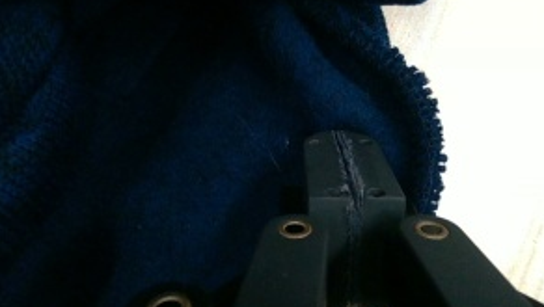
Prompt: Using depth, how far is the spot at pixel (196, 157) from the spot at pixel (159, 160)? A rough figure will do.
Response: Roughly 0.01 meters.

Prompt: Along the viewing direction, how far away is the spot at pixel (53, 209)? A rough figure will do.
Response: Roughly 0.10 meters.

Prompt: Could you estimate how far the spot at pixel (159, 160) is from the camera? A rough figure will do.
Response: Roughly 0.10 meters.

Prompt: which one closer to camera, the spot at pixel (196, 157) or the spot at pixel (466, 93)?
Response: The spot at pixel (196, 157).

